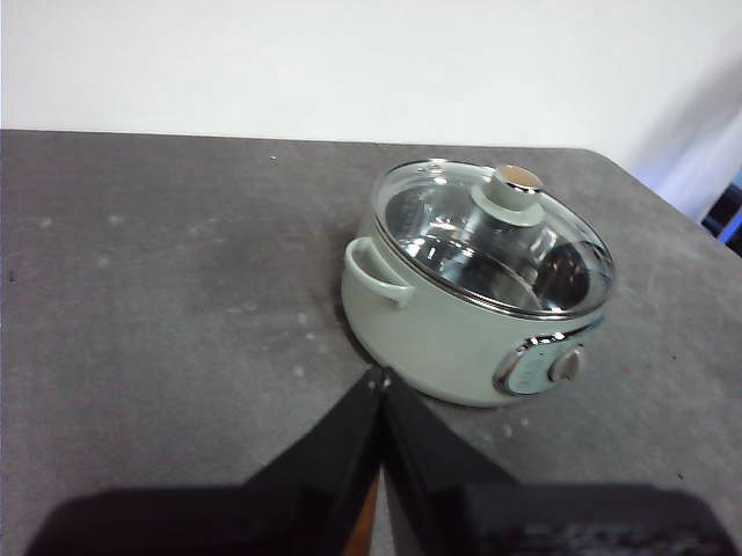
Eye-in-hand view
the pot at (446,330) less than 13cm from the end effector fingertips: no
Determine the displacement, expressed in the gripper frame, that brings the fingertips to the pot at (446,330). right by 5.4cm, then down by 11.5cm, then forward by 26.7cm
